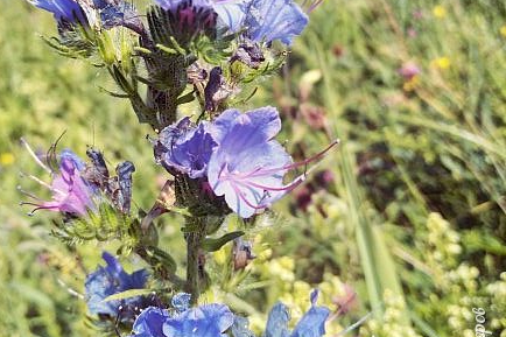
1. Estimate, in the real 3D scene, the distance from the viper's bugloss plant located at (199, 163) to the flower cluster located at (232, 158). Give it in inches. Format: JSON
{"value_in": 0.3}
